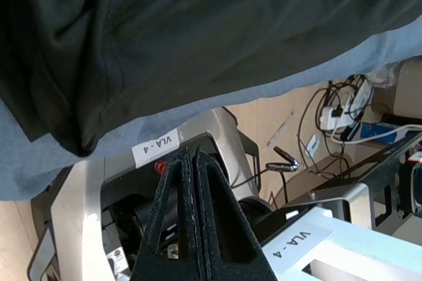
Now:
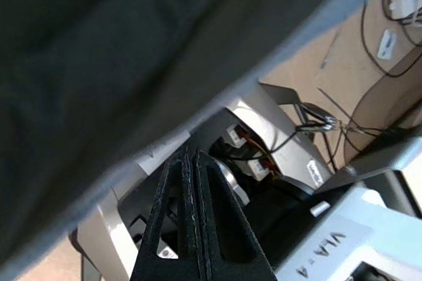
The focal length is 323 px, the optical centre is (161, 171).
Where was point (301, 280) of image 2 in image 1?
[277, 259]
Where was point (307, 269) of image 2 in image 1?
[280, 252]
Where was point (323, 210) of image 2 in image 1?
[294, 215]
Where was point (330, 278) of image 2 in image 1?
[300, 259]
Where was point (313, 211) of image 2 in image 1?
[287, 215]
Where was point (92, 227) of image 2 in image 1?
[71, 199]
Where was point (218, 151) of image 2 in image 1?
hidden
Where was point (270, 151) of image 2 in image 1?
[229, 186]
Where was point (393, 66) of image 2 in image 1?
[313, 164]
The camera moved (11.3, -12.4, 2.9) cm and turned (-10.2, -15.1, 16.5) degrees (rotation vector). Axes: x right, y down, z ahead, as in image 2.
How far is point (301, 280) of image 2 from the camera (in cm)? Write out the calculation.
In image 1: (277, 259)
Lens distortion: small
With the camera's turn undone = (277, 259) rotated by (10.2, 15.1, -16.5) degrees = (396, 155)
Shift in y = 155 - 280 = -125 px
Pixels from centre = 155 - 171 = -16 px
Depth = (focal length * move down - pixels from centre * move ahead) / shift = (323 * (-12.4) - (-16) * 2.9) / (-125) = (-4005.2 - (-46.4)) / (-125) = -3958.8 / (-125) = 31.7 cm
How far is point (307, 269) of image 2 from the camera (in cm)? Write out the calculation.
In image 1: (280, 252)
Lens distortion: small
With the camera's turn undone = (280, 252) rotated by (10.2, 15.1, -16.5) degrees = (398, 146)
Shift in y = 146 - 269 = -123 px
Pixels from centre = 146 - 171 = -25 px
Depth = (focal length * move down - pixels from centre * move ahead) / shift = (323 * (-12.4) - (-25) * 2.9) / (-123) = (-4005.2 - (-72.5)) / (-123) = -3932.7 / (-123) = 32.0 cm
